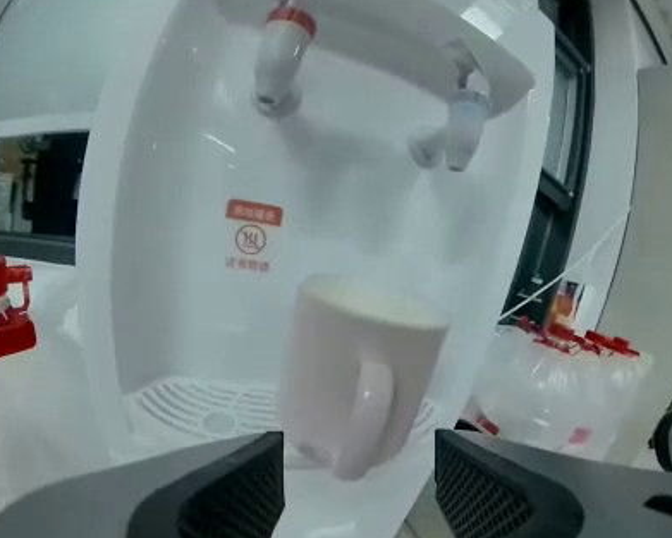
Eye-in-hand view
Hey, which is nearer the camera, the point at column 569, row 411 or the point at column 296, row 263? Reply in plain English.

The closer one is the point at column 296, row 263.

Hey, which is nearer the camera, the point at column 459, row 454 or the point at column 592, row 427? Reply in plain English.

The closer one is the point at column 459, row 454.

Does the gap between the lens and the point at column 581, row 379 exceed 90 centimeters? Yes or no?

no

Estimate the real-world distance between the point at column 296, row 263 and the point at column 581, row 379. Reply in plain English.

I'd say 67.8 centimeters.

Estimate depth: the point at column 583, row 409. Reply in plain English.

Looks like 39.4 centimeters.

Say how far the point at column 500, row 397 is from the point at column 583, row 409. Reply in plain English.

roughly 22.3 centimeters

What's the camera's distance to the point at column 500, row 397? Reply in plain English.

Depth: 47.3 centimeters.

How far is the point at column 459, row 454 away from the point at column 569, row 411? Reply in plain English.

64.0 centimeters

